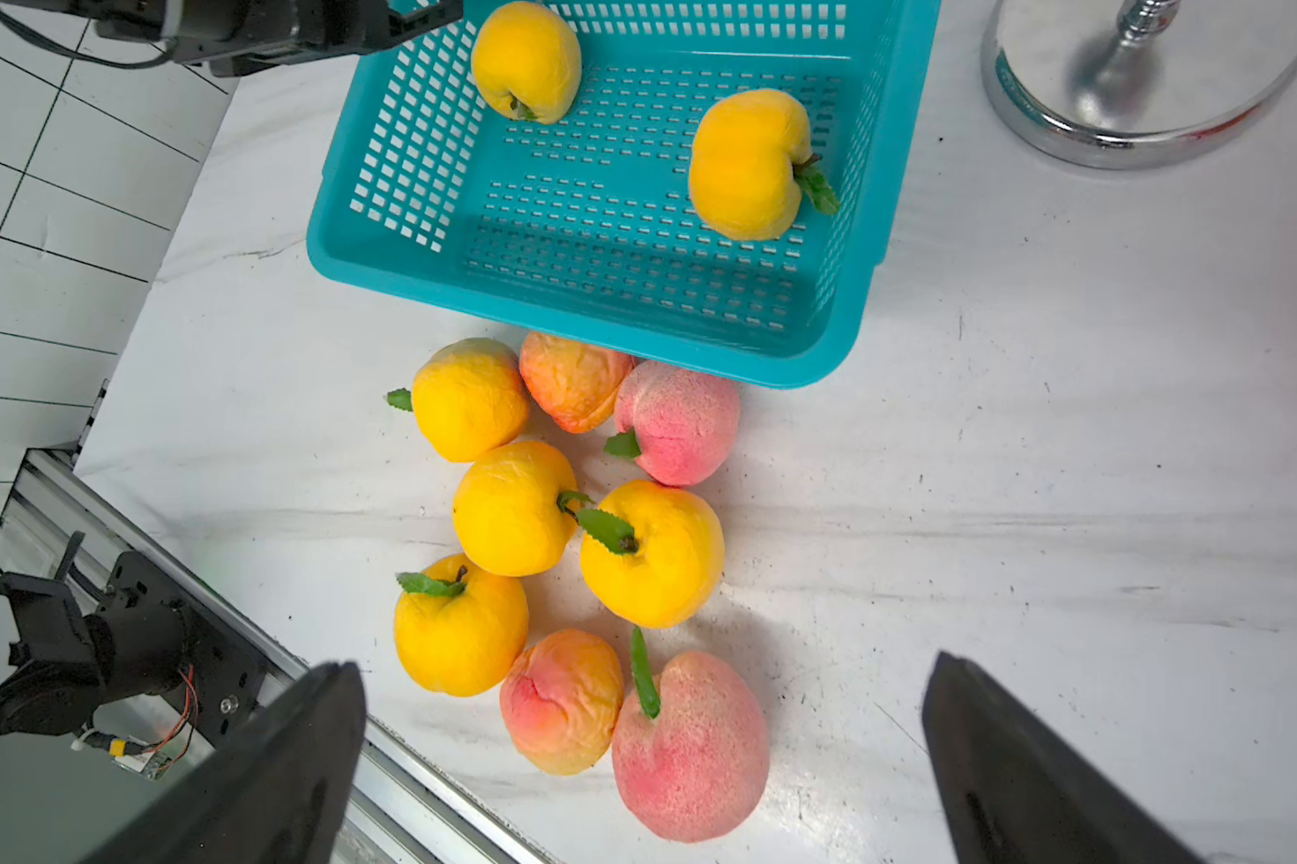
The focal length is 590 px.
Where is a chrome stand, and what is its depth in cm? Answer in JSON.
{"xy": [1122, 82], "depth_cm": 32.4}
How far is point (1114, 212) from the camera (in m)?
0.333
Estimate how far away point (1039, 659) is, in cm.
30.2
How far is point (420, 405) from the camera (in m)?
0.375
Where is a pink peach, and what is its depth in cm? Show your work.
Location: (558, 699)
Endpoints: (503, 684), (617, 716)
Span in the image = sqrt((617 - 503)^2 + (716 - 684)^2) = 118 px
Real span: about 6.4 cm
Distance = focal length * real span / span in the image = 590 * 6.4 / 118 = 32.0 cm
